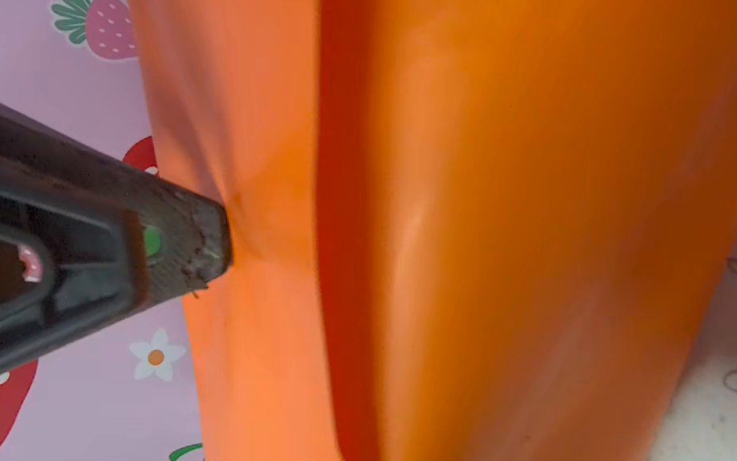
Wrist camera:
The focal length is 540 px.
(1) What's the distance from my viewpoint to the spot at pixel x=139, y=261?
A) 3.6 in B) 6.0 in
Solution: A) 3.6 in
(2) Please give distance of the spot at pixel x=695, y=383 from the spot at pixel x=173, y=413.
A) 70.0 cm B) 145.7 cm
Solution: A) 70.0 cm
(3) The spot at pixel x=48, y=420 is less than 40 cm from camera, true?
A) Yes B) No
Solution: B) No
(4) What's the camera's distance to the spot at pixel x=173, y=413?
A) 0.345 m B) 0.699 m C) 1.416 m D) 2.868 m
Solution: B) 0.699 m
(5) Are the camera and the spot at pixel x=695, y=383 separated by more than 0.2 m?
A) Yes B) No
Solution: B) No
